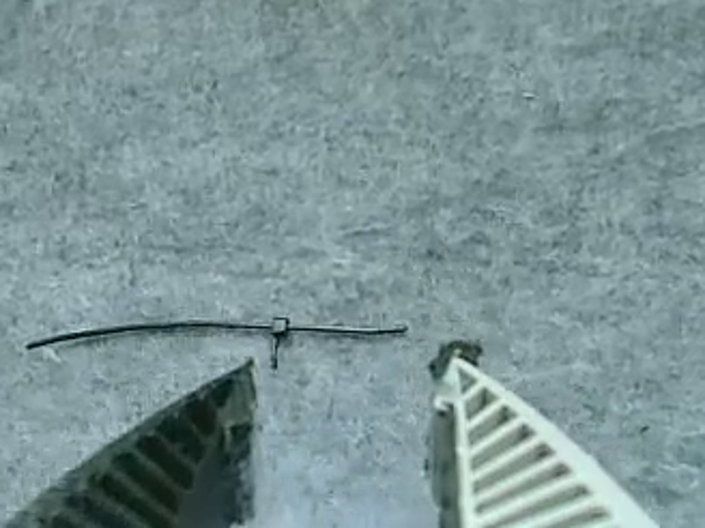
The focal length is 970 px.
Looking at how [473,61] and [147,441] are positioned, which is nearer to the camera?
[147,441]

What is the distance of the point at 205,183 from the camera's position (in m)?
0.276

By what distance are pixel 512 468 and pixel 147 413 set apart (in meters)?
0.181

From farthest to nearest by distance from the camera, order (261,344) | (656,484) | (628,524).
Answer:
1. (261,344)
2. (656,484)
3. (628,524)

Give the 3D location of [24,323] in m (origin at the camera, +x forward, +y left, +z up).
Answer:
(0.283, 0.098, -0.018)

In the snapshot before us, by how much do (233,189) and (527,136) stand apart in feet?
0.270

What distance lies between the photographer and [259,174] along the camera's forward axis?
10.76 inches

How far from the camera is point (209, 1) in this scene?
28.0cm

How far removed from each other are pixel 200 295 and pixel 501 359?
85 mm

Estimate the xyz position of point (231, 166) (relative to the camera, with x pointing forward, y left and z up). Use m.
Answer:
(0.275, 0.035, 0.028)

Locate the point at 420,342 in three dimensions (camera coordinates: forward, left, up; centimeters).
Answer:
(26.2, -1.8, -2.1)

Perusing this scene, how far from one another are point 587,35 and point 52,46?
15.5cm

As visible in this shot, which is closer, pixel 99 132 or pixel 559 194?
pixel 559 194

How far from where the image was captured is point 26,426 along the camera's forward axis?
0.919 feet

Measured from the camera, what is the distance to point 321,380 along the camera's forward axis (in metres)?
0.265

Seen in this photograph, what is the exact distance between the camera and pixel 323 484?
26.3 centimetres

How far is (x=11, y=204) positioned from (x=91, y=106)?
0.039 m

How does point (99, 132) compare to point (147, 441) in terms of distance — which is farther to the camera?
point (99, 132)

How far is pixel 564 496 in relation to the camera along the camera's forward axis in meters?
0.106

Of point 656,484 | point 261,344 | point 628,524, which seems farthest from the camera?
point 261,344

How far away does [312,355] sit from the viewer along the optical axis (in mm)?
267

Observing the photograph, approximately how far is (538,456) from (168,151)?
0.623ft

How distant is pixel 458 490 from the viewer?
110 millimetres
